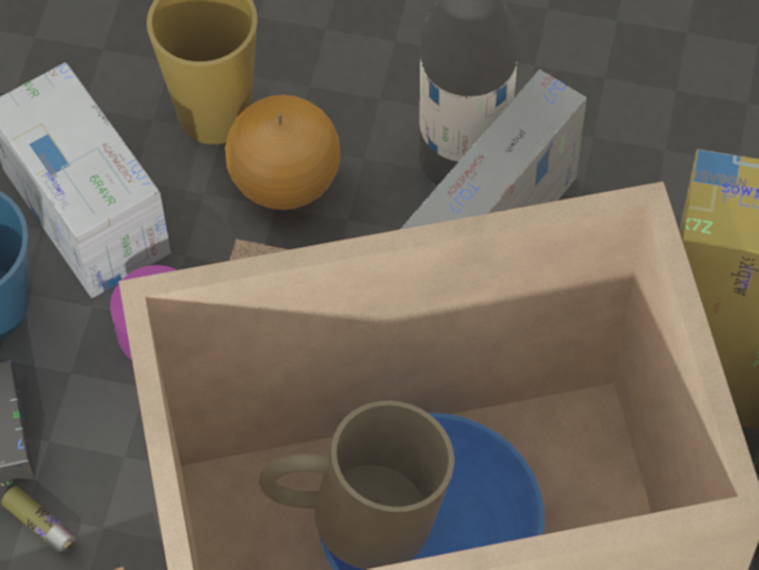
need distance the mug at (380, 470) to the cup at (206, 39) Roughly 0.33m
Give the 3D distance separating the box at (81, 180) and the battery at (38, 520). Roughly 0.21m
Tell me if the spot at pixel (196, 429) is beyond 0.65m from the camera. Yes
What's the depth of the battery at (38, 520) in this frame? Roughly 1.33m
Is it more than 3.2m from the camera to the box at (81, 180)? No
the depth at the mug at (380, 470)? Roughly 1.31m
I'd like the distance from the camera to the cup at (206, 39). Roughly 1.46m
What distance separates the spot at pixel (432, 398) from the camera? Roughly 1.35m
